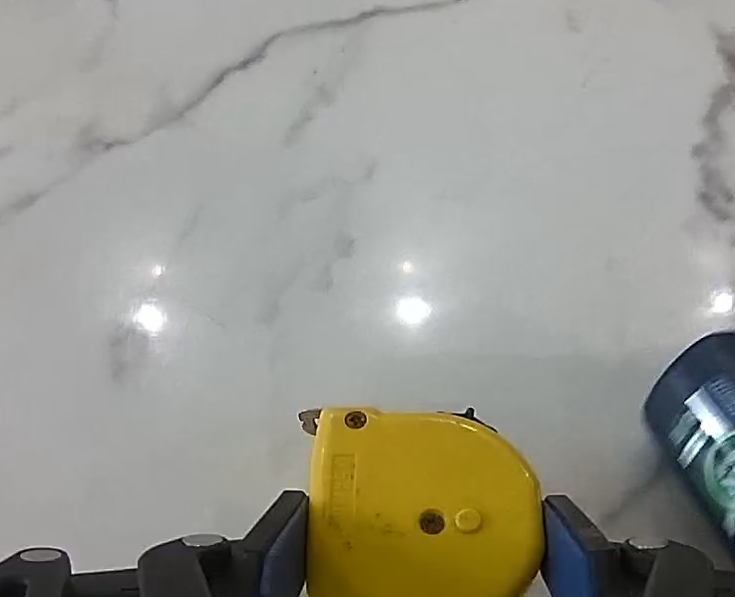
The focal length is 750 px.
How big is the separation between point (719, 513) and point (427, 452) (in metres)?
0.09

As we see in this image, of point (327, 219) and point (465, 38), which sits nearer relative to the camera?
point (327, 219)

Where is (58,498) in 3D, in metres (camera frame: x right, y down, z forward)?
(-0.085, 0.053, 0.186)

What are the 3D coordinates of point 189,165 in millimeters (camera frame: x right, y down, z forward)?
(-67, -50, 272)

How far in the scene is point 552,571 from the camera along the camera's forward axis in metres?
0.12

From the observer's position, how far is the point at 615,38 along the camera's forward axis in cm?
35.2

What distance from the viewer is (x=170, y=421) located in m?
0.20

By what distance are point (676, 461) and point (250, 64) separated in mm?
239

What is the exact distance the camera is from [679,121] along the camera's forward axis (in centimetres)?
30.9

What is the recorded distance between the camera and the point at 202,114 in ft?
0.96

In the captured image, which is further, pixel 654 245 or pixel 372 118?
pixel 372 118

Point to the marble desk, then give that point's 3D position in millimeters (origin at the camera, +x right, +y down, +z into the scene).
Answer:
[328, 187], at (-14, -40, 266)

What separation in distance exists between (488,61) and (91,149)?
0.18m

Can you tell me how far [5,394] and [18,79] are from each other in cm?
17.5

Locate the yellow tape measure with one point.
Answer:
[418,524]

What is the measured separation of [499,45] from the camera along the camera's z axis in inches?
13.25

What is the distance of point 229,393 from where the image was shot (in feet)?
0.69

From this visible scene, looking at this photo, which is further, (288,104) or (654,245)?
(288,104)

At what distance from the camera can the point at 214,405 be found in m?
0.21
